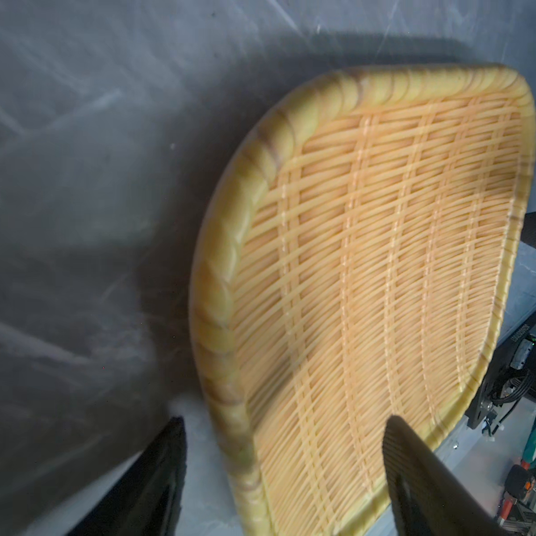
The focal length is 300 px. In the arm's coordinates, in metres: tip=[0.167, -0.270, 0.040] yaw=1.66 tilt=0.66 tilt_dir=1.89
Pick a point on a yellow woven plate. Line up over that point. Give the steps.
Yellow woven plate: at (359, 239)
Spot straight below the gripper: (259, 407)
Error right in the image ≈ 0.048 m
Error up in the image ≈ 0.049 m
Image right, in the arm's axes = (cos(yaw), sin(yaw)) = (cos(1.66), sin(1.66)) = (-0.089, 0.996)
Image up, in the arm's axes = (-sin(yaw), cos(yaw)) = (-0.996, -0.089)
Move = error right × image right + error up × image up = 0.048 × (-0.089, 0.996) + 0.049 × (-0.996, -0.089) = (-0.053, 0.043) m
New position = tip + move = (0.167, -0.270) + (-0.053, 0.043) = (0.114, -0.227) m
Distance to move = √((-0.053)² + 0.043²) = 0.068 m
Lined up to begin with (within 0.02 m)? 0.068 ≥ 0.02, so no
